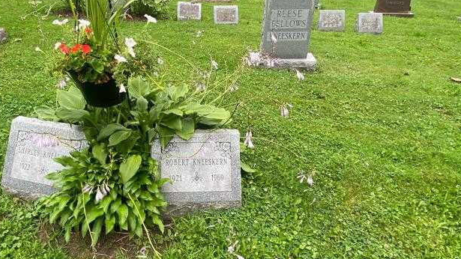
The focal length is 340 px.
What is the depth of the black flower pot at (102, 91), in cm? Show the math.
Endpoints: (81, 94), (124, 93)
True size ≈ 27.0 cm
Apparent size = √((124 − 81)² + (94 − 93)²) = 43 px
Distance from the camera = focal length × true size / apparent size = 340 × 27.0 / 43 = 213.5 cm
